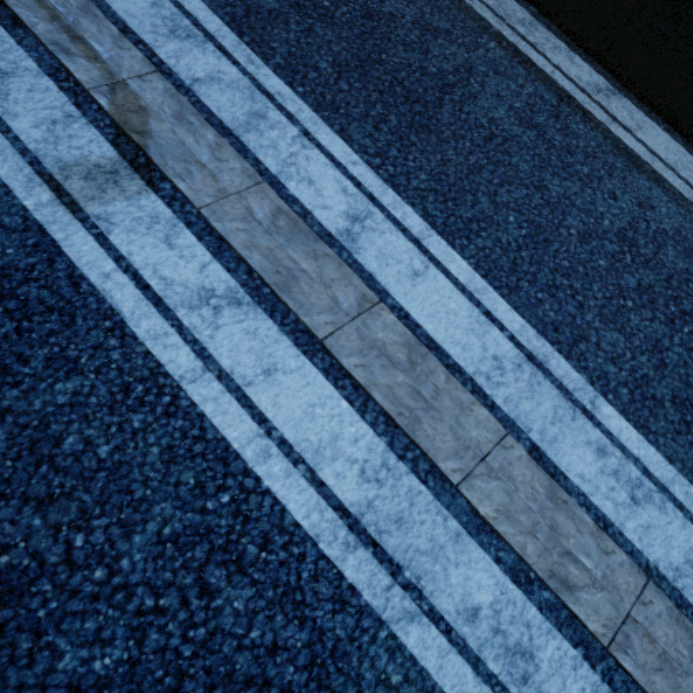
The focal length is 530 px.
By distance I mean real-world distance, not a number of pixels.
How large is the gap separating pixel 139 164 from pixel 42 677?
122 inches

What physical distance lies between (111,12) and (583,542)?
17.4ft

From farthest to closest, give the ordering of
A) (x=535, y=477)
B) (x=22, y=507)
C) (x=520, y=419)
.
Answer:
(x=520, y=419) → (x=535, y=477) → (x=22, y=507)

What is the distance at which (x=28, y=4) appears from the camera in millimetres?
4409

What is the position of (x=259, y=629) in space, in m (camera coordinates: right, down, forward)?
(-0.41, 1.39, 2.56)

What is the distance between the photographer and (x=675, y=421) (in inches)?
145

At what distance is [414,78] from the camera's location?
5087 mm

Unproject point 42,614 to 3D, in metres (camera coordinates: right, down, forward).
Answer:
(-1.35, 1.21, 2.47)

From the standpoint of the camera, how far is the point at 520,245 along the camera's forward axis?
428 cm

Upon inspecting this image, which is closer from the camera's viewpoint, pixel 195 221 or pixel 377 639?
pixel 377 639

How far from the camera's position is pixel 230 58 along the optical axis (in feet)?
15.2

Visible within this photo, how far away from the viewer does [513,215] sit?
445 cm

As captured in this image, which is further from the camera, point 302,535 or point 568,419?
point 568,419

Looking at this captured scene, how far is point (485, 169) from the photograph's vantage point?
15.3 feet

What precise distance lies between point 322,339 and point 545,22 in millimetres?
5273

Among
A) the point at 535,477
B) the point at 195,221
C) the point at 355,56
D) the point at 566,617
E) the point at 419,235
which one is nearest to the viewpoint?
the point at 566,617

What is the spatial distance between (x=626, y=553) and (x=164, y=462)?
2.84 meters

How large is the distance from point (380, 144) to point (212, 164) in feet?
4.59

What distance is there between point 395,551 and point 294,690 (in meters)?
0.82

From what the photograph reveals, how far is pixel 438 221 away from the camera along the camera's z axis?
166 inches

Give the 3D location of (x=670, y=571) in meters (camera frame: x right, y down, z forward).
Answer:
(2.11, 1.47, 3.12)

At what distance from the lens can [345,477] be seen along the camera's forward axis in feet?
9.93

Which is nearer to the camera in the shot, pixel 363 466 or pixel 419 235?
pixel 363 466
